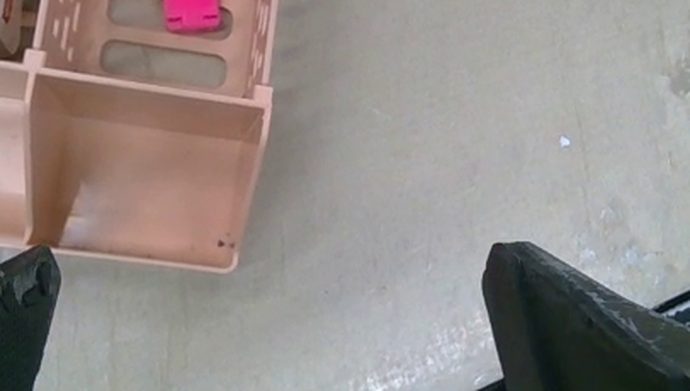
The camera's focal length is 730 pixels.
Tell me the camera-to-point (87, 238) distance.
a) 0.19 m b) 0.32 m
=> b)
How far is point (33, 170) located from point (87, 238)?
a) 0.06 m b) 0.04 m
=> a)
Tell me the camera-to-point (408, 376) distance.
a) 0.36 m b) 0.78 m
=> a)
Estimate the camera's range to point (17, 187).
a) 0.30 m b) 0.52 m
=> a)
